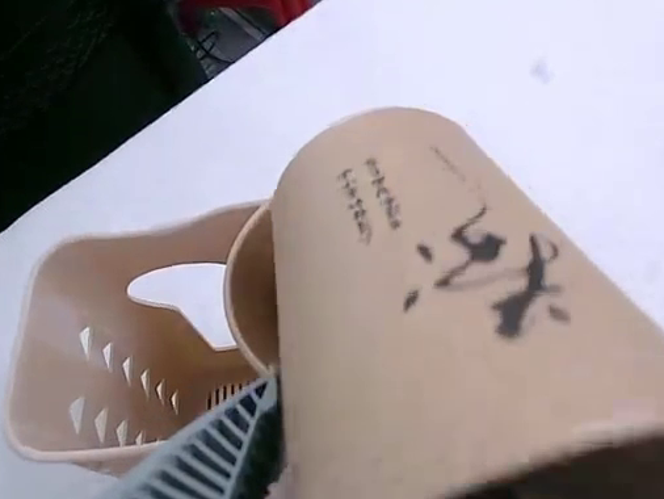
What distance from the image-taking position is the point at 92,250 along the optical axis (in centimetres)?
21.3

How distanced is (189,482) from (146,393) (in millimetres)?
181

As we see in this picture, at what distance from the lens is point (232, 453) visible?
0.332 feet

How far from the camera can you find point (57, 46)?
60.3cm

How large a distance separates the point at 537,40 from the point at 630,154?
106 millimetres

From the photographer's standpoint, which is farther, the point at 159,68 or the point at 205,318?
the point at 159,68

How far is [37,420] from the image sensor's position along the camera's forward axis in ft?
0.658

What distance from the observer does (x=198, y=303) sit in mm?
359

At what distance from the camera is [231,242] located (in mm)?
216

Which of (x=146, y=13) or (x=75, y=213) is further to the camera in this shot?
(x=146, y=13)

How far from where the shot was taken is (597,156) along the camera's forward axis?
0.369m

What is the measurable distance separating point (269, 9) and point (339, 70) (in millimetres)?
1063

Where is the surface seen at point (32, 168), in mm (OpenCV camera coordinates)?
(-347, -93, 685)

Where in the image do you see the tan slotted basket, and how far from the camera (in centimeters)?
(83, 353), 22.5 centimeters

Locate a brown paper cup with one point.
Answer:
(465, 314)

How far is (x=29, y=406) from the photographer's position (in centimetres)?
19.9

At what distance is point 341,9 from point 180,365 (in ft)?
0.981

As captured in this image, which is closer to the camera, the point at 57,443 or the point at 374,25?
the point at 57,443

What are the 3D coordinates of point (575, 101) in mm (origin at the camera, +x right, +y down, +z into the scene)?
(155, -94, 388)
